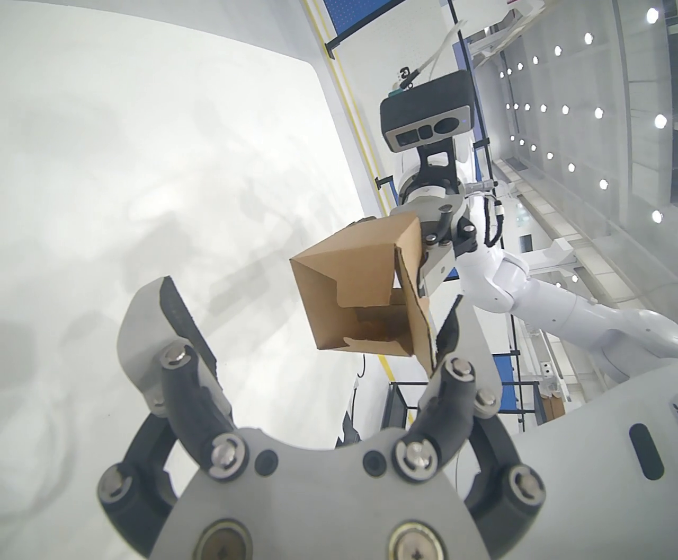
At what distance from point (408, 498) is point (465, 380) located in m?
0.04

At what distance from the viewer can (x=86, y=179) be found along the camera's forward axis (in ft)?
0.58

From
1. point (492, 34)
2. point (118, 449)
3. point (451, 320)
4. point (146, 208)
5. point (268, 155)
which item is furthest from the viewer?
point (492, 34)

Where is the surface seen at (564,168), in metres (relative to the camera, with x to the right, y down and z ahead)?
(4.829, -2.317, 4.747)

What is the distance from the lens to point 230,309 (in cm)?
27.4

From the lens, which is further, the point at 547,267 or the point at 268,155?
the point at 547,267

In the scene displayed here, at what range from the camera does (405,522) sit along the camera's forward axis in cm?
4.7

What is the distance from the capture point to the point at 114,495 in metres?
0.06

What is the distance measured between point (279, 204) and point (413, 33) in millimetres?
2845

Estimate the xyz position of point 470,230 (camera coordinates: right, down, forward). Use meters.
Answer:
(0.120, -0.044, 0.205)

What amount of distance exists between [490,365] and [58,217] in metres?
0.26

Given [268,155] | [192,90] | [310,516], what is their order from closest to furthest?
[310,516]
[192,90]
[268,155]

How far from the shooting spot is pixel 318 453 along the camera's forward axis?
5.8cm

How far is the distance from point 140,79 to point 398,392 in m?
2.50

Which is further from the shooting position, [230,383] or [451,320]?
[230,383]

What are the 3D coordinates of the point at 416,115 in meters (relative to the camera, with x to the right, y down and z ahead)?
(0.068, -0.125, 0.183)

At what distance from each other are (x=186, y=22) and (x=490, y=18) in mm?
4476

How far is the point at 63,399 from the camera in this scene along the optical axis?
0.15 metres

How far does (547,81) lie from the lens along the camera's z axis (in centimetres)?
430.9

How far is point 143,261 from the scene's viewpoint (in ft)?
0.67

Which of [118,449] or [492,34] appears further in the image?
[492,34]

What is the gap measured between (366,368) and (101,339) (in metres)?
1.96

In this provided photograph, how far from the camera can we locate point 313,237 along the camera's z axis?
450mm
